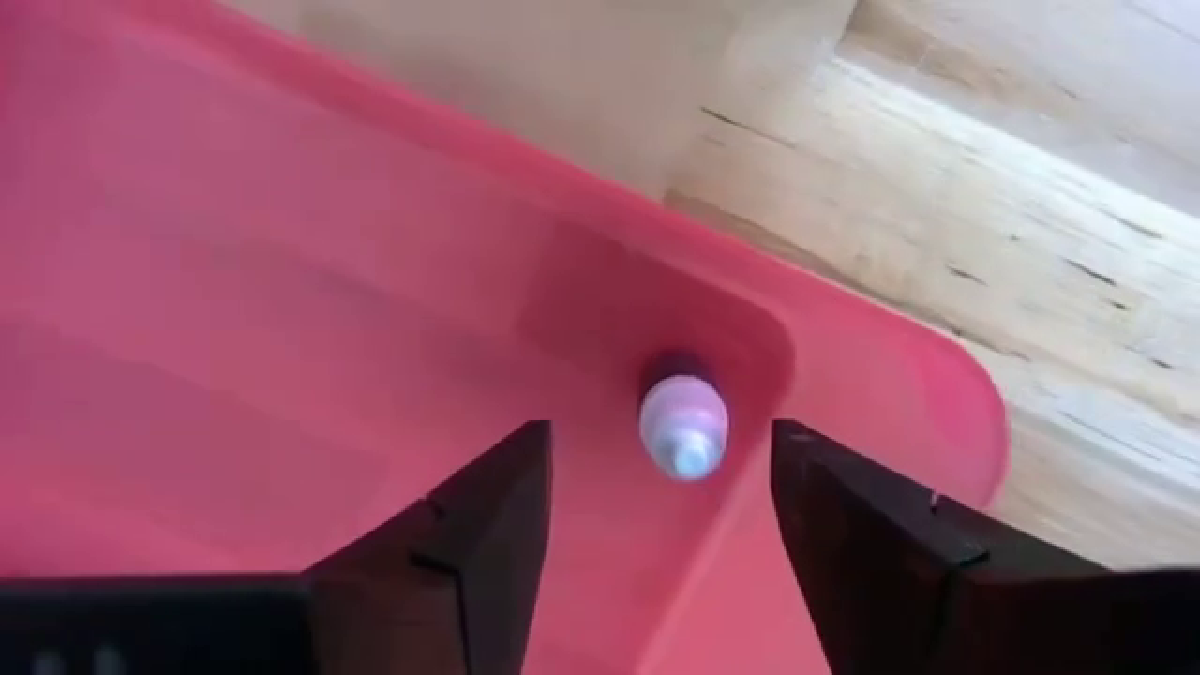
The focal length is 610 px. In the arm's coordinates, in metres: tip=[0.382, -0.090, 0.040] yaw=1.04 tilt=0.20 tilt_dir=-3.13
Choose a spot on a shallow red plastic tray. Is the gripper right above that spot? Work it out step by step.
Shallow red plastic tray: at (323, 284)
Spot straight below the gripper: (666, 442)
Offset right in the image ≈ -0.087 m
Offset up in the image ≈ 0.023 m
Image right, in the arm's axes = (cos(yaw), sin(yaw)) = (cos(1.04), sin(1.04)) = (0.506, 0.862)
Image up, in the arm's axes = (-sin(yaw), cos(yaw)) = (-0.862, 0.506)
Move = offset right * image right + offset up * image up = -0.087 * (0.506, 0.862) + 0.023 * (-0.862, 0.506) = (-0.064, -0.063) m
Target = tip + move = (0.382, -0.090) + (-0.064, -0.063) = (0.318, -0.153) m
Length of the move = sqrt((-0.064)^2 + (-0.063)^2) = 0.090 m
Lined up (within 0.02 m)? 0.090 >= 0.02, so no
